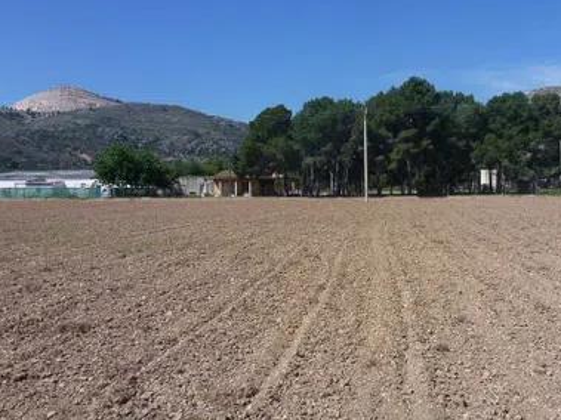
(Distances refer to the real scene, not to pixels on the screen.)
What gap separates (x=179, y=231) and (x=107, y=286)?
14.6m

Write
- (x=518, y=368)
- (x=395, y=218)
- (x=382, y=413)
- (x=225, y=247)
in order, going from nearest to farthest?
(x=382, y=413)
(x=518, y=368)
(x=225, y=247)
(x=395, y=218)

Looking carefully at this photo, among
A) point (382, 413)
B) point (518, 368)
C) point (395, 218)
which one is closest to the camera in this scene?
point (382, 413)

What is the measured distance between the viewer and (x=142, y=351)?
7.69 meters

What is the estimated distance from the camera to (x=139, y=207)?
59614mm

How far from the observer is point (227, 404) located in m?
5.92

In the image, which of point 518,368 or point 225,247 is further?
point 225,247

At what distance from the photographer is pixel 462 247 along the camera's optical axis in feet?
60.9

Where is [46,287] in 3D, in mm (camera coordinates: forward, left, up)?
(12211, 3856, -1288)

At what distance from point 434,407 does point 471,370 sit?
117 centimetres

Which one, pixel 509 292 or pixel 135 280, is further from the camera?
pixel 135 280

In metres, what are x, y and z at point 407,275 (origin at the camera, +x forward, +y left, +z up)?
(13.33, -2.37, -1.23)

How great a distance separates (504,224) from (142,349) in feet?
76.2

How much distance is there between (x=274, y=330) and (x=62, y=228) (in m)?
22.1

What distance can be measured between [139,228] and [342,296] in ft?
62.2

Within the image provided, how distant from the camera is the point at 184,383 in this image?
6.51m

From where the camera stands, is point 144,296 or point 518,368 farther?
point 144,296

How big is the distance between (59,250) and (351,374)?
542 inches

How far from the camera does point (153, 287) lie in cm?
1211

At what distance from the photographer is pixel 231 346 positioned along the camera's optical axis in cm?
784

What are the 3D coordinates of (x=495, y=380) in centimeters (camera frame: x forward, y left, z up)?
(637, -192, -153)

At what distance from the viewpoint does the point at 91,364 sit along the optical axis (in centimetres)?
718

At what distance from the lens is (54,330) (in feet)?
28.6
